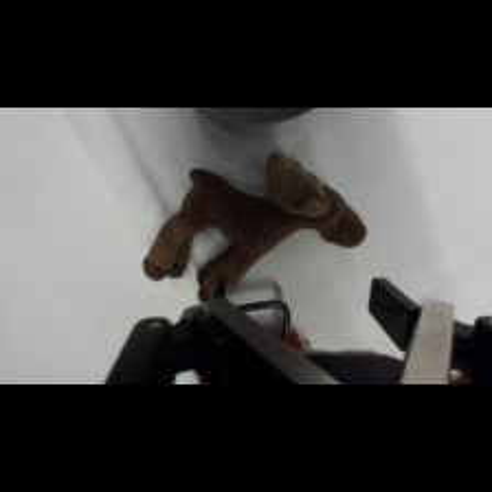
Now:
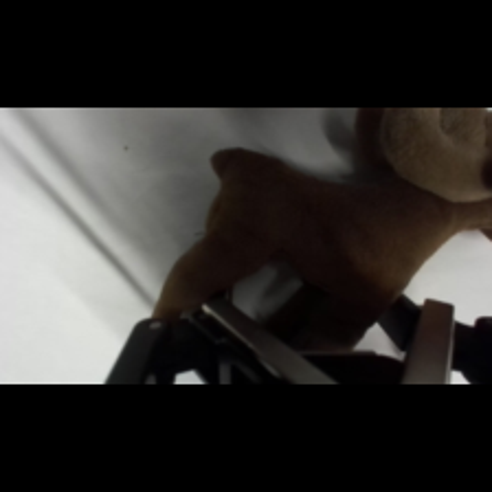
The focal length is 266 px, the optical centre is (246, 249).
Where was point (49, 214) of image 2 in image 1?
[100, 179]
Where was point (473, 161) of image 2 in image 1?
[294, 195]
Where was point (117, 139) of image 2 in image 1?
[144, 148]
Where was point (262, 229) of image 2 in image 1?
[205, 207]
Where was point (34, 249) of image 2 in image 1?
[87, 196]
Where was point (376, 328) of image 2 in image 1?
[264, 275]
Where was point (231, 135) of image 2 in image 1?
[204, 158]
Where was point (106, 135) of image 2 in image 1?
[139, 144]
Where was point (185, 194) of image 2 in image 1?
[175, 183]
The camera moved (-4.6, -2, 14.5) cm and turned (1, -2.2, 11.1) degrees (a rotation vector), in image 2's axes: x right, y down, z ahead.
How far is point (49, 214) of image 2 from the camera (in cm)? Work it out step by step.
Match in image 1: (100, 179)
Lens distortion: small
Corrected for the turn = (100, 179) rotated by (-1, 2.2, -11.1) degrees = (103, 213)
Parallax in x = 103 - 49 = 54 px
Pixels from centre = 103 - 246 = -143 px
Depth = (focal length · move right - pixels from centre · move ahead) / parallax = (266 · (-4.6) - (-143) · 14.5) / 54 = (-1223.6 - (-2073.5)) / 54 = 849.9 / 54 = 15.7 cm
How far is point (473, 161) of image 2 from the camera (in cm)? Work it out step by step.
Match in image 1: (294, 195)
Lens distortion: small
Corrected for the turn = (294, 195) rotated by (-1, 2.2, -11.1) degrees = (293, 190)
Parallax in x = 293 - 473 = -180 px
Pixels from centre = 293 - 246 = 47 px
Depth = (focal length · move right - pixels from centre · move ahead) / parallax = (266 · (-4.6) - 47 · 14.5) / (-180) = (-1223.6 - 681.5) / (-180) = -1905.1 / (-180) = 10.6 cm
